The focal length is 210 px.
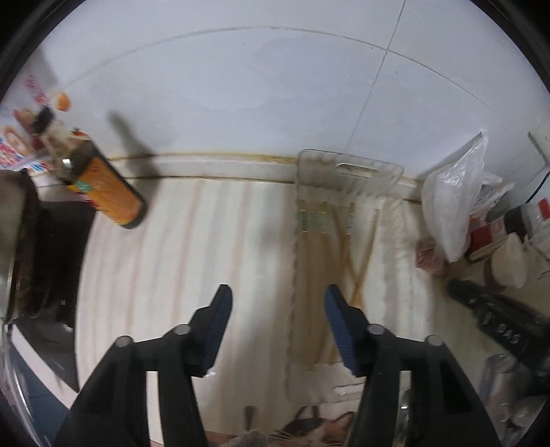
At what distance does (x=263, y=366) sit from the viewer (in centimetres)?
23.3

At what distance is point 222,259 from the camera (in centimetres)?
27.8

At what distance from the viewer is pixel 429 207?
22.7 centimetres

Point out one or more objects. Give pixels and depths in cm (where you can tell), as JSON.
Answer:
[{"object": "see-through plastic bag", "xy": [450, 203]}, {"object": "orange bottle", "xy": [107, 193], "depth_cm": 19.8}, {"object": "white tiled wall", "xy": [241, 86], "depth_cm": 17.5}, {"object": "tray", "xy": [351, 165], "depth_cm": 27.4}]

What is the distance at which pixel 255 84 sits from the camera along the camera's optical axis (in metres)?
0.172

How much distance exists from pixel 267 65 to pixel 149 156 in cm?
24.4

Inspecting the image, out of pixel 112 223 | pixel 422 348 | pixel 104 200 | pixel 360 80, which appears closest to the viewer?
pixel 422 348

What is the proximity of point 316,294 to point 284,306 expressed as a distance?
0.149 feet

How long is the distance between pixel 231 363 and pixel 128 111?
1.177 ft

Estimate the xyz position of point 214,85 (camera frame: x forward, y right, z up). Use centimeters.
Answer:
(17.2, -6.4, 15.3)

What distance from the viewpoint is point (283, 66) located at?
0.150 m

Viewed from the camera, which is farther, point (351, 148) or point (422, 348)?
point (351, 148)

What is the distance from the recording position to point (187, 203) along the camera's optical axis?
0.302 metres

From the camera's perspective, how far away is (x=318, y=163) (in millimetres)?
278

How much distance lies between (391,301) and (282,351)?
17.0 centimetres

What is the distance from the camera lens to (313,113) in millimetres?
204

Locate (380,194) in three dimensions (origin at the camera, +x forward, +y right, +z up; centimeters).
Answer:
(31.2, 17.1, 6.3)

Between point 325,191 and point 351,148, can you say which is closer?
point 351,148
